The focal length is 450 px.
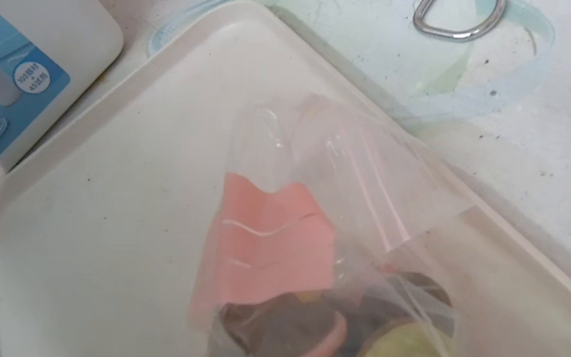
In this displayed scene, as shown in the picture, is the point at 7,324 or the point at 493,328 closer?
the point at 493,328

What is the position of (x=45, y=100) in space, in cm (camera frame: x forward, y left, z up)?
(34.0, 14.4, 4.3)

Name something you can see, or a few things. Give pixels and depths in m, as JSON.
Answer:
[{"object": "tray", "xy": [85, 256], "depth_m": 0.262}]

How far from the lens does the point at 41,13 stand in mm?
323

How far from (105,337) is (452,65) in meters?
0.198

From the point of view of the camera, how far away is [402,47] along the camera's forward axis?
0.230 m

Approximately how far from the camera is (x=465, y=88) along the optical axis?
0.196 meters

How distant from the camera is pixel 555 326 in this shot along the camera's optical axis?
0.125 metres

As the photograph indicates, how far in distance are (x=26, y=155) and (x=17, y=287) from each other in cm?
10.3

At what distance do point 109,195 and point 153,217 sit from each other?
42 mm

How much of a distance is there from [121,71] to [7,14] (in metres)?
0.064

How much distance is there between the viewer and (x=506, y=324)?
133mm

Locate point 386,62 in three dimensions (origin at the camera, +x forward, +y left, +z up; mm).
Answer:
(231, -53, 55)

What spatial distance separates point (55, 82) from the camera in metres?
0.340

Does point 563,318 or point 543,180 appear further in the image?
point 543,180

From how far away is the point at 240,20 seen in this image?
30.7 centimetres

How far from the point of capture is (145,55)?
1.160ft

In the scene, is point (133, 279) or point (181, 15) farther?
point (181, 15)
